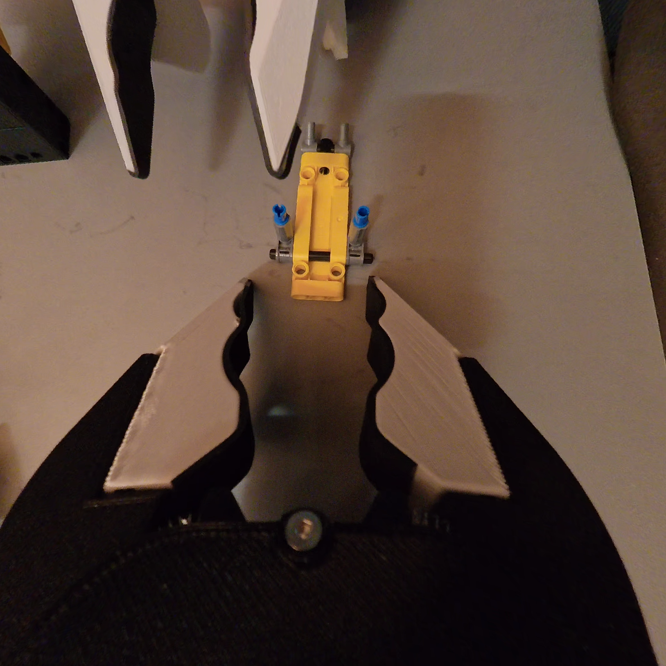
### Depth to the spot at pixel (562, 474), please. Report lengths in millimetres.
69 mm

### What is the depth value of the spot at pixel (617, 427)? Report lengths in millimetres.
148 mm

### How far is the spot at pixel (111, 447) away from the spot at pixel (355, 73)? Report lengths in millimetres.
205 mm

